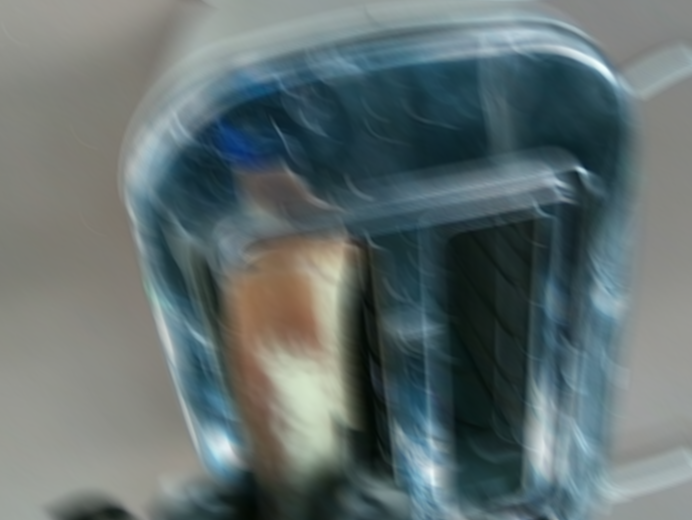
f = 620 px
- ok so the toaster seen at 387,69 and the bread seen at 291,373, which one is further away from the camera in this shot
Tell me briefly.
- The toaster, I'd say.
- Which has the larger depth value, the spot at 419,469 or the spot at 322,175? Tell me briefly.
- The spot at 419,469 is further away.
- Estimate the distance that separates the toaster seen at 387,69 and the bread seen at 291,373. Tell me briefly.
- It's about 0.080m.
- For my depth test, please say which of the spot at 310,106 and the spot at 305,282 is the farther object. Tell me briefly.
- That would be the spot at 310,106.
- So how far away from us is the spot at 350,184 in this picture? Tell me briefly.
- 0.169m.
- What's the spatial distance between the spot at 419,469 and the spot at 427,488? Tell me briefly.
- roughly 0.012m
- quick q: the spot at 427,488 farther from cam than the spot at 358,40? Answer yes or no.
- Yes
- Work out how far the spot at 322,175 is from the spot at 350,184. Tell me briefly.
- It comes to 0.008m.
